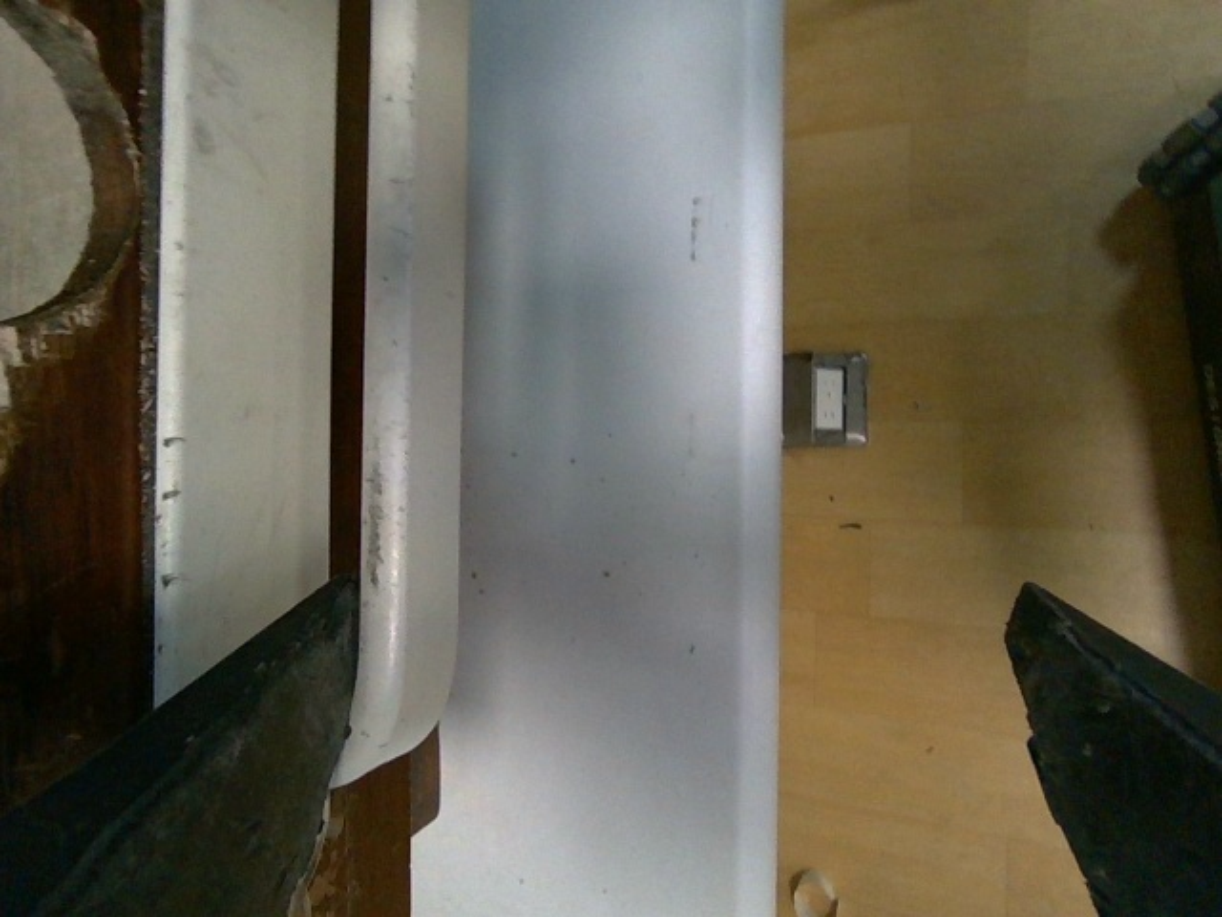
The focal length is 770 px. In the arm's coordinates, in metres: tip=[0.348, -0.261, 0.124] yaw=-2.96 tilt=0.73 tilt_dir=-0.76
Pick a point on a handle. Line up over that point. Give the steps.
Handle: at (411, 384)
Going straight down, the gripper lands at: (859, 554)
Offset right in the image ≈ -0.034 m
Offset up in the image ≈ 0.030 m
Image right, in the arm's axes = (cos(yaw), sin(yaw)) = (cos(-2.96), sin(-2.96)) = (-0.984, -0.181)
Image up, in the arm's axes = (-sin(yaw), cos(yaw)) = (0.181, -0.984)
Move = offset right * image right + offset up * image up = -0.034 * (-0.984, -0.181) + 0.030 * (0.181, -0.984) = (0.039, -0.023) m
New position = tip + move = (0.348, -0.261) + (0.039, -0.023) = (0.387, -0.284) m
Distance to move = sqrt(0.039^2 + (-0.023)^2) = 0.045 m
Already lined up (within 0.02 m)? 0.045 >= 0.02, so no
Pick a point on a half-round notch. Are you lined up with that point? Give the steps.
Half-round notch: at (39, 170)
Going straight down, the gripper lands at: (859, 554)
Offset right in the image ≈ -0.070 m
Offset up in the image ≈ 0.054 m
Image right, in the arm's axes = (cos(yaw), sin(yaw)) = (cos(-2.96), sin(-2.96)) = (-0.984, -0.181)
Image up, in the arm's axes = (-sin(yaw), cos(yaw)) = (0.181, -0.984)
Move = offset right * image right + offset up * image up = -0.070 * (-0.984, -0.181) + 0.054 * (0.181, -0.984) = (0.079, -0.040) m
New position = tip + move = (0.348, -0.261) + (0.079, -0.040) = (0.427, -0.301) m
Distance to move = sqrt(0.079^2 + (-0.040)^2) = 0.089 m
Lined up (within 0.02 m)? 0.089 >= 0.02, so no
